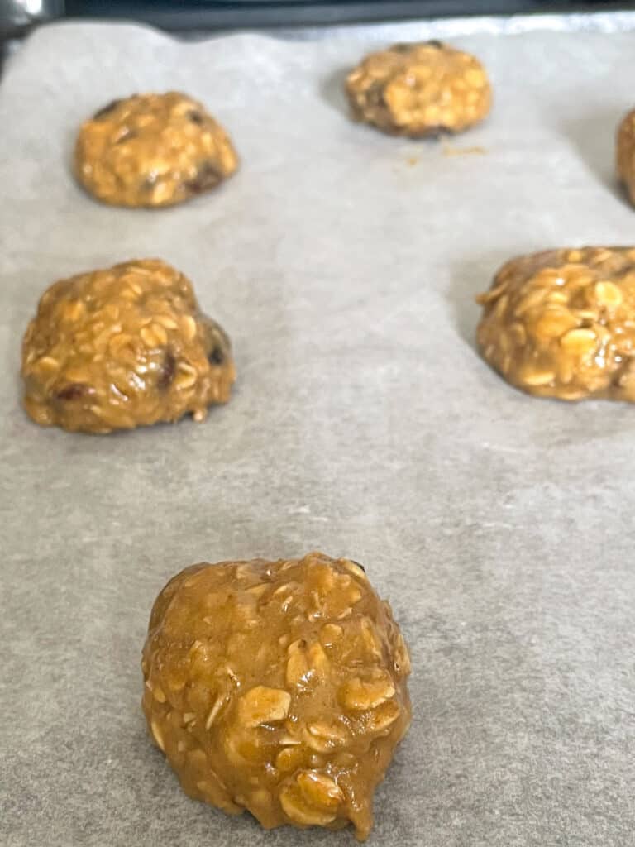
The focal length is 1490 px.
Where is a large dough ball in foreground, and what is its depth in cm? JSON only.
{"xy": [277, 688], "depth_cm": 23.8}
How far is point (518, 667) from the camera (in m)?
0.27
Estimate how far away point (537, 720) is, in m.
0.26
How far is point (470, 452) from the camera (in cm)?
31.4
